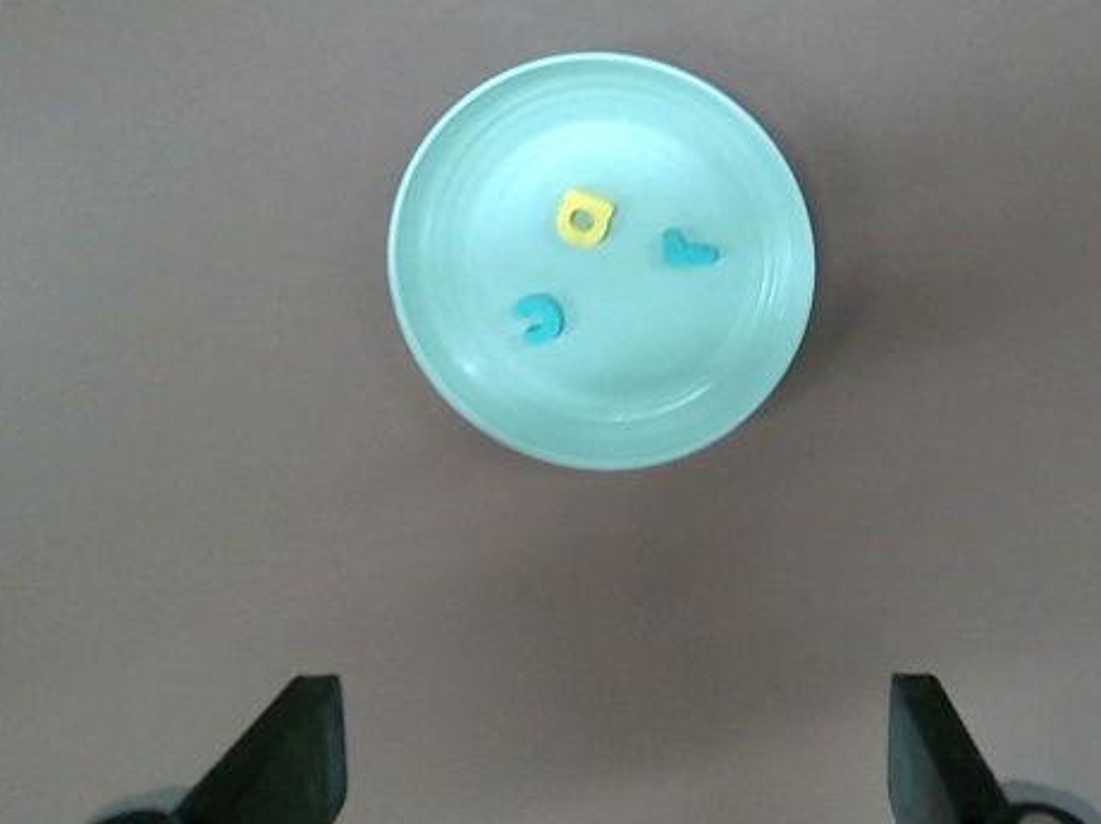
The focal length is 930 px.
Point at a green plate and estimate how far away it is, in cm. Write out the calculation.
Pixel: (679, 335)
Opposite edges: (390, 261), (813, 261)
Span in the image = 813 − 390 = 423 px
Actual span ≈ 19.6 cm
Distance = focal length × actual span / span in the image = 930 × 19.6 / 423 = 43.1 cm
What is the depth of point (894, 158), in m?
0.44
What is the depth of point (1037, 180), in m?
0.44
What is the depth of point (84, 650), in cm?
52.3
